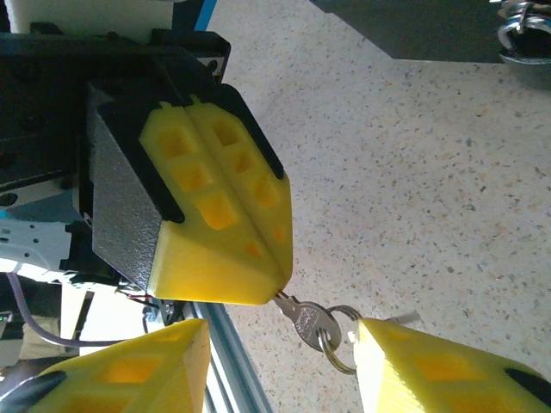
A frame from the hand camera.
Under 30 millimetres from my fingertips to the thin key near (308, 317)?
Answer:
Yep
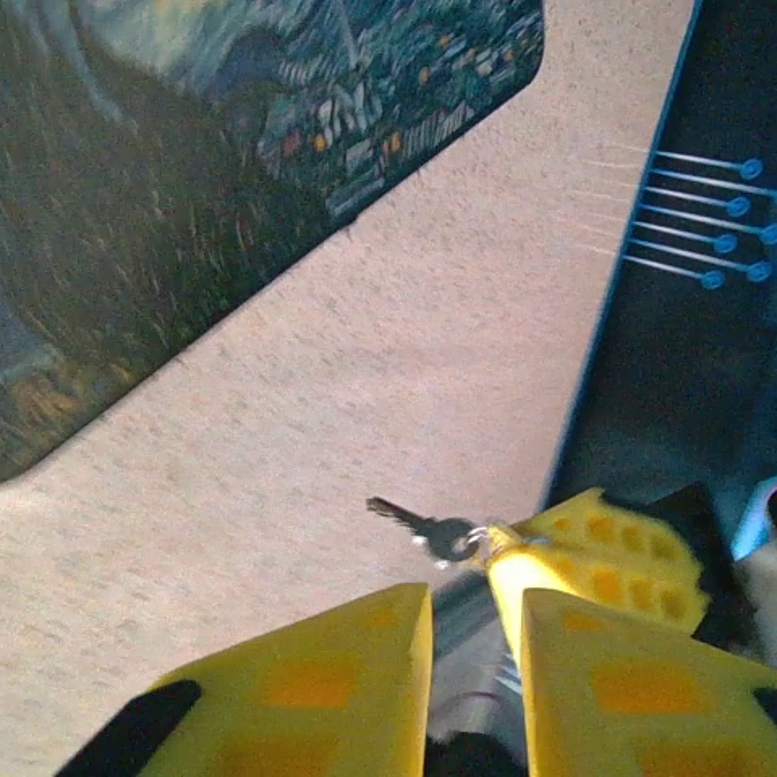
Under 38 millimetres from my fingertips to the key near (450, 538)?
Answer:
Nope
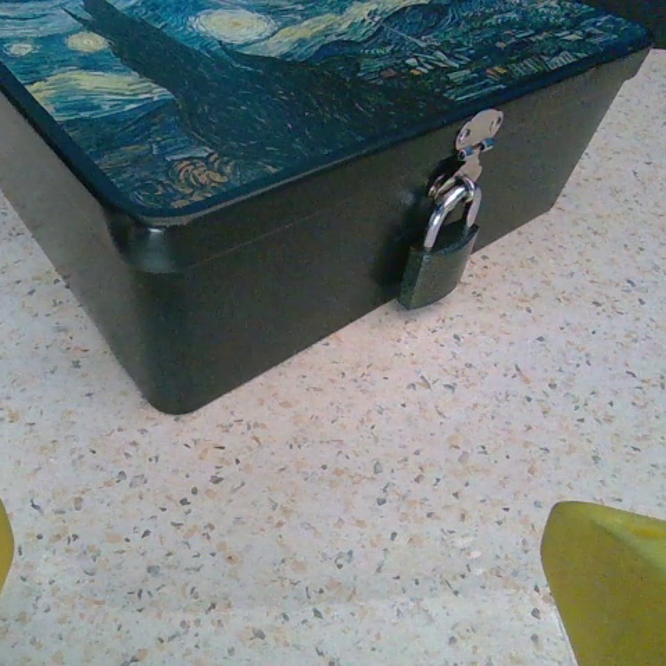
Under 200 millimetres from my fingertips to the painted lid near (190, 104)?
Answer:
Yep
